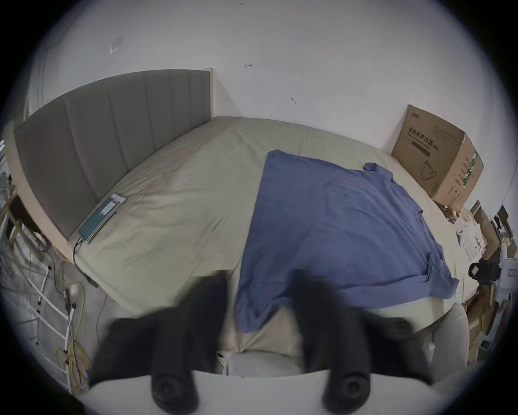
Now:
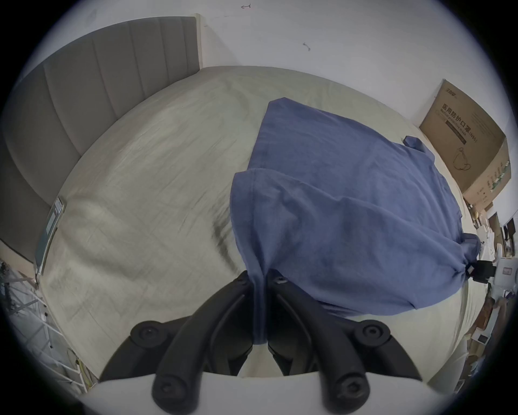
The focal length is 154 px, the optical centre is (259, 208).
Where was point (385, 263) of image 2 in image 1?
[337, 229]
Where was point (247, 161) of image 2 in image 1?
[258, 186]
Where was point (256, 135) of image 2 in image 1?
[262, 172]
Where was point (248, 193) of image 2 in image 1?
[261, 197]
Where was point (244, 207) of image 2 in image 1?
[260, 203]
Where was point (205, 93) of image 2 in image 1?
[225, 143]
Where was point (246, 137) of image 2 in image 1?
[257, 173]
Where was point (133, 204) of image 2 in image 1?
[199, 200]
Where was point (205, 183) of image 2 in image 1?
[240, 193]
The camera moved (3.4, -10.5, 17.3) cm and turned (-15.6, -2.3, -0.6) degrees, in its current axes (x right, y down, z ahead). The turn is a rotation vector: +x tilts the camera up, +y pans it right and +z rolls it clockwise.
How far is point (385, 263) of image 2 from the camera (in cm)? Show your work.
In image 1: (337, 229)
Lens distortion: too large to triangulate
Depth ≈ 14.1 cm
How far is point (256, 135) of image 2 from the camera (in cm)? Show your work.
In image 1: (262, 172)
Lens distortion: too large to triangulate
Depth ≈ 22.5 cm
